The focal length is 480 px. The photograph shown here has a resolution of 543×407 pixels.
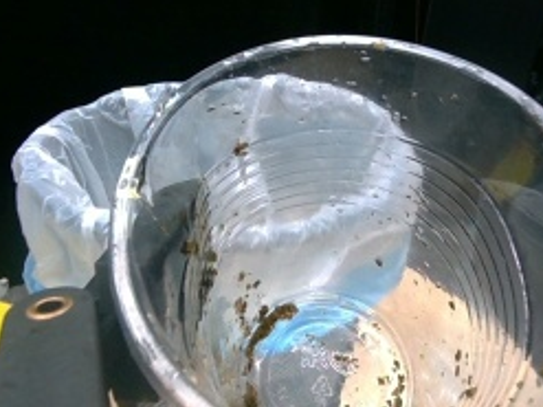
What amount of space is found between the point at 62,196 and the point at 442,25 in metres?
1.560

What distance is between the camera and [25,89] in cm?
92.1

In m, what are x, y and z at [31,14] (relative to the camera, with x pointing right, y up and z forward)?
(-0.438, 0.348, 0.883)

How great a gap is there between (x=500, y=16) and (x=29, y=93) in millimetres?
1372

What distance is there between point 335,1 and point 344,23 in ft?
0.295

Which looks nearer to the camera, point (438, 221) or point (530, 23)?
point (438, 221)

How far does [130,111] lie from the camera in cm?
37.5

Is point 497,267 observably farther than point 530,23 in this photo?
No

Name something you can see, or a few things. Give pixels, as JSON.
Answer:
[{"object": "cup", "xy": [363, 247]}]

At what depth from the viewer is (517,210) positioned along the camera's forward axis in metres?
0.100

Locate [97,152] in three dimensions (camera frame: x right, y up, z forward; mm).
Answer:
(-126, 37, 353)

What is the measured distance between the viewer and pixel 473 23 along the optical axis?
149.5cm

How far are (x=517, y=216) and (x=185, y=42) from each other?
3.758 feet

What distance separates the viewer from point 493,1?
1.450 metres

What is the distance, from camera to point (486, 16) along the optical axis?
1.476 meters

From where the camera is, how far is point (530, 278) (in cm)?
9.4

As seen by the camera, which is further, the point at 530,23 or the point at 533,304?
the point at 530,23

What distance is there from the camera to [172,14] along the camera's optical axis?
1.092 meters
